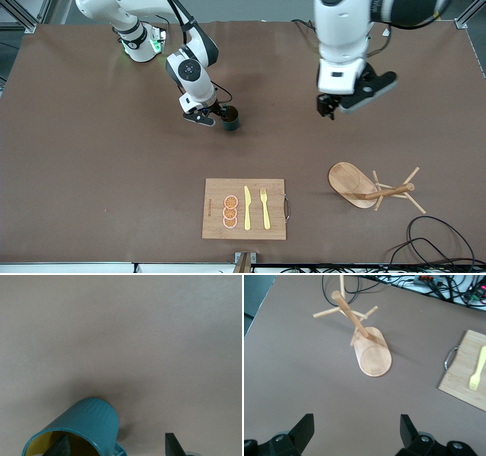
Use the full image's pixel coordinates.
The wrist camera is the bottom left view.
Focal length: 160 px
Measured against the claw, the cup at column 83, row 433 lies left.
